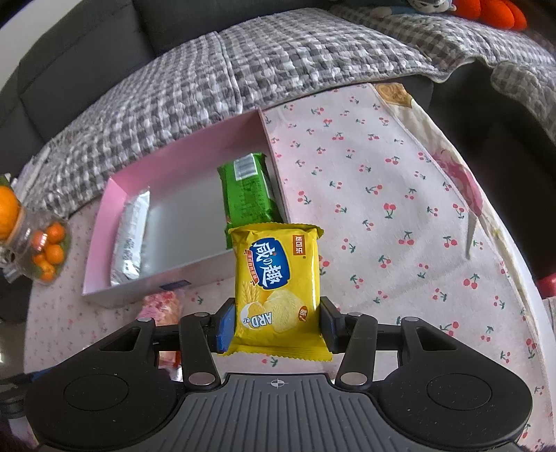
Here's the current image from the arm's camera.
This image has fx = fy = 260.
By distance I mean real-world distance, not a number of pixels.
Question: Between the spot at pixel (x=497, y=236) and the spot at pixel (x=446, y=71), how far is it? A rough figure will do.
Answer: ~31 centimeters

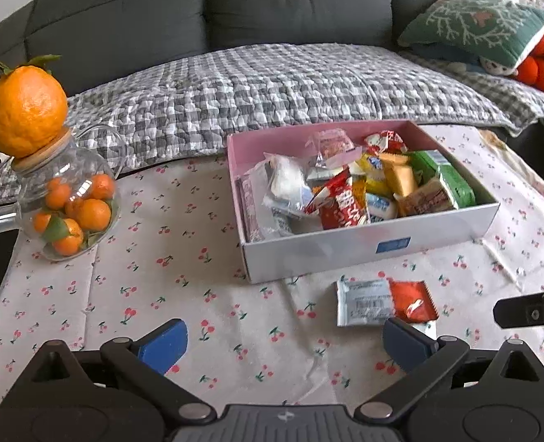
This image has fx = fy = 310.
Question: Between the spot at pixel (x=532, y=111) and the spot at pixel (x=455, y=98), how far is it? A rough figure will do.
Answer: ~21 centimeters

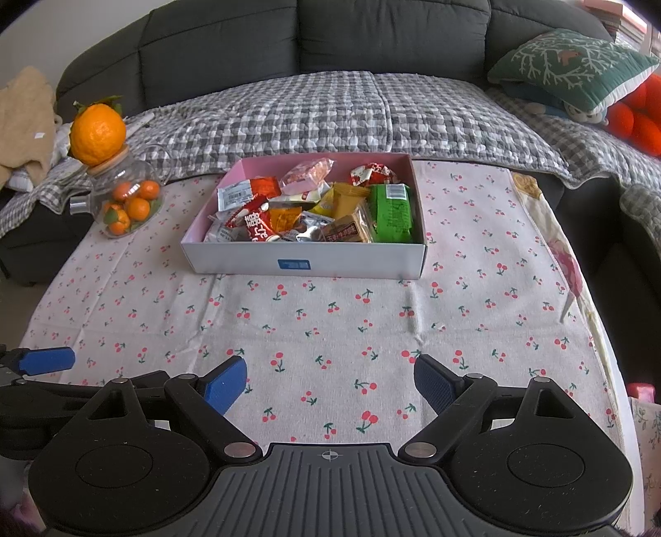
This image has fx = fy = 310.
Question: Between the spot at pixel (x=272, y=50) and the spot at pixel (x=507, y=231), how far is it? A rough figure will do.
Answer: ~84 centimeters

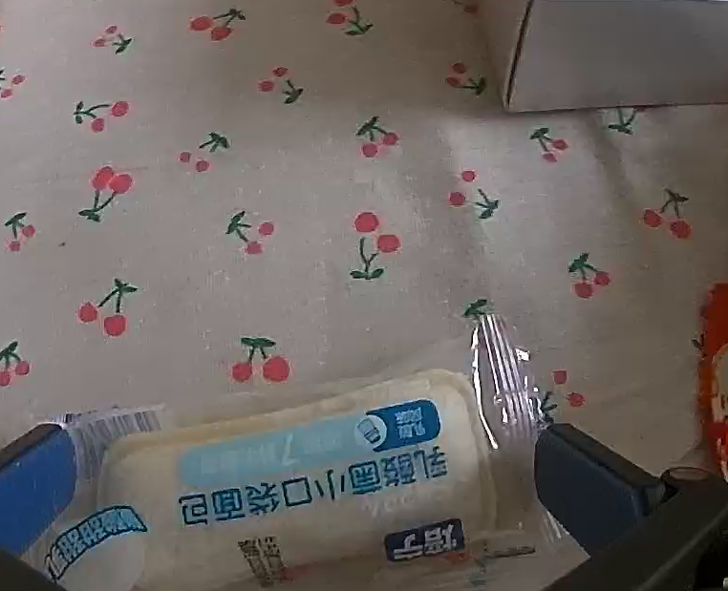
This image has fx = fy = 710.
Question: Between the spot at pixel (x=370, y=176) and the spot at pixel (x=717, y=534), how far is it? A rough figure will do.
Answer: ~13 centimeters

